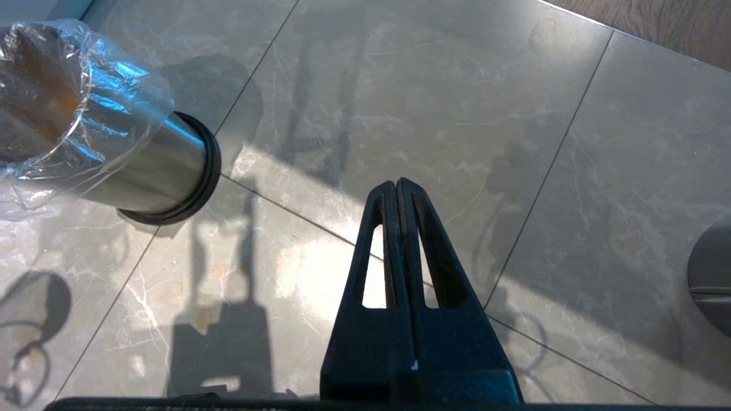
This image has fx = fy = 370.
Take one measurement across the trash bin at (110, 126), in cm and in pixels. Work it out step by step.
True size ~ 23.6 cm
Edge pixels: (110, 40), (110, 205)
Apparent size = 205 - 40 = 165 px
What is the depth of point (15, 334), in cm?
66.8
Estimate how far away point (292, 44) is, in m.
0.726
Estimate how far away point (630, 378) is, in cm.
57.3
